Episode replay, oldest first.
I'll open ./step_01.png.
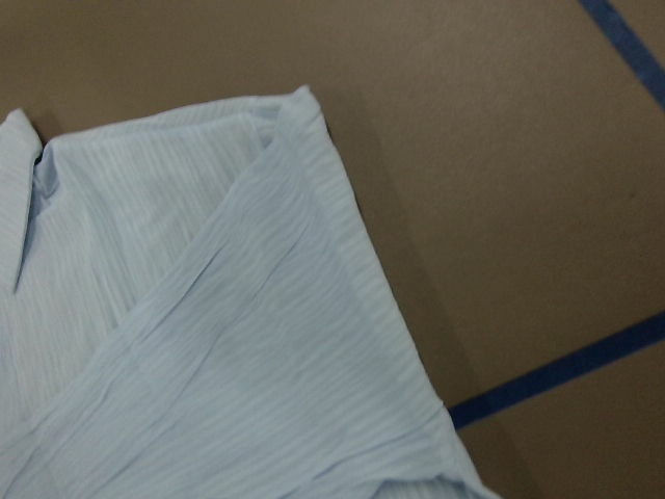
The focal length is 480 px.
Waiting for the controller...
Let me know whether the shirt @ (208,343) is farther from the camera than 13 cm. Yes
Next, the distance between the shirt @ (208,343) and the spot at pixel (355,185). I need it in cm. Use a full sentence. The segment joining the shirt @ (208,343) and the spot at pixel (355,185) has a length of 11.7 cm.
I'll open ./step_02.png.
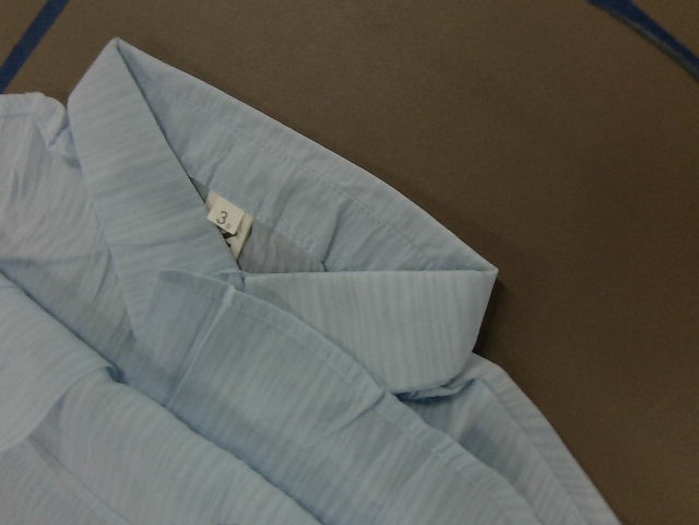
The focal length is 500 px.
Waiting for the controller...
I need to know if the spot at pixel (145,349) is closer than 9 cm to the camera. No
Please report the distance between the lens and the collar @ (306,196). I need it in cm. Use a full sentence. In this image, the depth of the collar @ (306,196) is roughly 21.8 cm.
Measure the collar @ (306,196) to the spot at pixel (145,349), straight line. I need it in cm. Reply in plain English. Straight-line distance, the collar @ (306,196) to the spot at pixel (145,349): 9.8 cm.
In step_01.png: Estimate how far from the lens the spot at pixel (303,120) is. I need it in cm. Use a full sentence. The spot at pixel (303,120) appears at a camera distance of 24.2 cm.
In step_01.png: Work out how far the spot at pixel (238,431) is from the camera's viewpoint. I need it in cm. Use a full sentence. Seen from the camera, the spot at pixel (238,431) lies at a depth of 24.8 cm.
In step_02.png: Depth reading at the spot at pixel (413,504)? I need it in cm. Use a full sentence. Judging by eye, the spot at pixel (413,504) is 19.4 cm from the camera.
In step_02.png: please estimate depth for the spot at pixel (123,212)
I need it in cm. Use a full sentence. The spot at pixel (123,212) is at a depth of 23.5 cm.
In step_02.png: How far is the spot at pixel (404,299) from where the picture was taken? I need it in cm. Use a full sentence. Judging by eye, the spot at pixel (404,299) is 20.7 cm from the camera.
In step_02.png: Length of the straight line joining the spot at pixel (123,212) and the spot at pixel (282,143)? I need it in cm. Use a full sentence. The direct distance between the spot at pixel (123,212) and the spot at pixel (282,143) works out to 8.2 cm.
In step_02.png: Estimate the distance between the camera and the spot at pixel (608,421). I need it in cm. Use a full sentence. Seen from the camera, the spot at pixel (608,421) lies at a depth of 19.5 cm.
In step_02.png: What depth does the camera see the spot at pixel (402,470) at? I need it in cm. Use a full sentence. In camera coordinates, the spot at pixel (402,470) has a depth of 19.6 cm.
